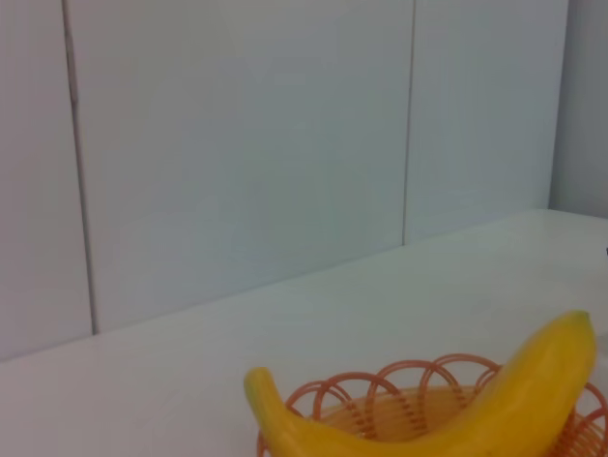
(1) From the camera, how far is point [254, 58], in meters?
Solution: The camera is 0.521 meters from point [254, 58].
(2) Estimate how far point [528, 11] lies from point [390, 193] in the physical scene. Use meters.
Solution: approx 0.339 meters
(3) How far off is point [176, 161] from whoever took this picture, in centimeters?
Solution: Maybe 49.0 centimeters.
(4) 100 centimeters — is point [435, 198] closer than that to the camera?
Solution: yep
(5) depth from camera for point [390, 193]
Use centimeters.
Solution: Depth: 68.9 centimeters.
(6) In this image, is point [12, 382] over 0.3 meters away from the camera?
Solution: yep
